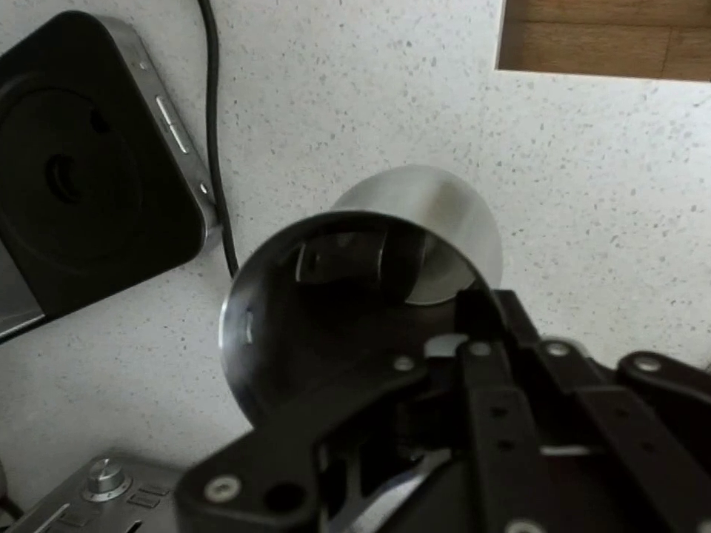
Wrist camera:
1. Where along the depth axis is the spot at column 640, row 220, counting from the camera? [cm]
31.9
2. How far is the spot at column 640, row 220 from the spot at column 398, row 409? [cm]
26.7
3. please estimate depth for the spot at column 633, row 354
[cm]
12.2
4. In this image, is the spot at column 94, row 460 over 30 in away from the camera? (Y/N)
N
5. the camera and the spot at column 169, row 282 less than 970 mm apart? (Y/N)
Y
